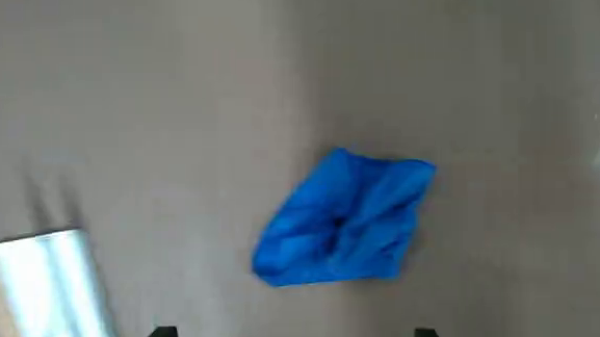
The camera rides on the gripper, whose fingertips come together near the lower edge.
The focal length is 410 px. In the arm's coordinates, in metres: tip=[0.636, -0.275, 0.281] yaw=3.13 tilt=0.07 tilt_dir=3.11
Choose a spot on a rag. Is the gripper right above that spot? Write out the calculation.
Rag: pixel (344, 218)
Going straight down, the gripper lands at: (298, 217)
Offset right in the image ≈ 0.050 m
Offset up in the image ≈ -0.002 m
Image right, in the arm's axes = (cos(yaw), sin(yaw)) = (cos(3.13), sin(3.13)) = (-1.000, 0.012)
Image up, in the arm's axes = (-sin(yaw), cos(yaw)) = (-0.012, -1.000)
Move = offset right · image right + offset up · image up = 0.050 · (-1.000, 0.012) + (-0.002) · (-0.012, -1.000) = (-0.050, 0.003) m
Goal = tip + move = (0.636, -0.275) + (-0.050, 0.003) = (0.586, -0.272) m
Length of the move = √((-0.050)² + 0.003²) = 0.050 m
Lined up (within 0.02 m)? 0.050 ≥ 0.02, so no
